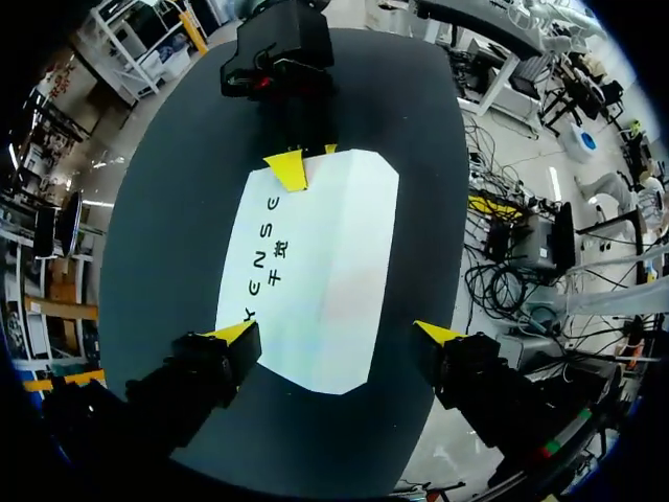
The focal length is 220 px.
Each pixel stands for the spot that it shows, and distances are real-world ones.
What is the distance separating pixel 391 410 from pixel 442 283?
172 mm

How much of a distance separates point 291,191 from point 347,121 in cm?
17.0

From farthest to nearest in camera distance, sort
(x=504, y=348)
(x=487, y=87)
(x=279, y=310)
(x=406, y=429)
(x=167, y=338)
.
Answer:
(x=487, y=87), (x=504, y=348), (x=167, y=338), (x=406, y=429), (x=279, y=310)

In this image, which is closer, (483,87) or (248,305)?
(248,305)

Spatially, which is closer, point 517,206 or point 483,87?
point 517,206

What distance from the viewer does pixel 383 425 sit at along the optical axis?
209 mm

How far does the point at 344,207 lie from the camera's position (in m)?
0.167

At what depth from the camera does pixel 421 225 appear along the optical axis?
25.1 cm

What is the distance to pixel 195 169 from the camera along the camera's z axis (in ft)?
0.956

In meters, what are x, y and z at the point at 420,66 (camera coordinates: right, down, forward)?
(0.166, -0.354, 0.304)

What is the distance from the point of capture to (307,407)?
0.221m

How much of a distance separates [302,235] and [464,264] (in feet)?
3.023

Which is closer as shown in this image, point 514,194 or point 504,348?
point 504,348

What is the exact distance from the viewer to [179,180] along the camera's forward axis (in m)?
0.292

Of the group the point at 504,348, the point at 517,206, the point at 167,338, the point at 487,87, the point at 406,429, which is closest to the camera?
the point at 406,429

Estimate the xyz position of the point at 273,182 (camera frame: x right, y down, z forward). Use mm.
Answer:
(-63, -64, 210)

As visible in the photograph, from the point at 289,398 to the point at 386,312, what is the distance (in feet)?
0.543

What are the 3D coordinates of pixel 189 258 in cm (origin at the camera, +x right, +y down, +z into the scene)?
(-20.9, 1.9, 26.6)

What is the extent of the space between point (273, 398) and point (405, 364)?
0.562ft

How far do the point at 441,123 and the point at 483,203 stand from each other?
2.961ft

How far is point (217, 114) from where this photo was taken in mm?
311

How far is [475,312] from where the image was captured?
2.690 feet

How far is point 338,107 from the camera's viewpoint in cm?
29.0
